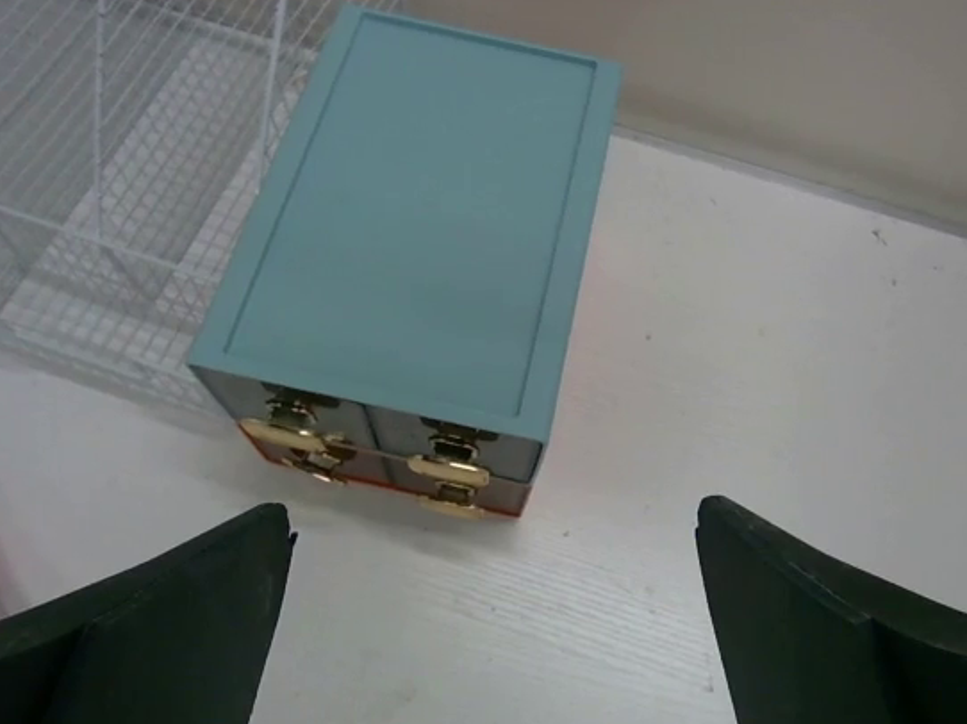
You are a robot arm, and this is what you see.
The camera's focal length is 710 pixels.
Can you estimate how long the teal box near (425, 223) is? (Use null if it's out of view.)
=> Approx. 26.3 cm
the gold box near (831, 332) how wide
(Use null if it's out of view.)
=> null
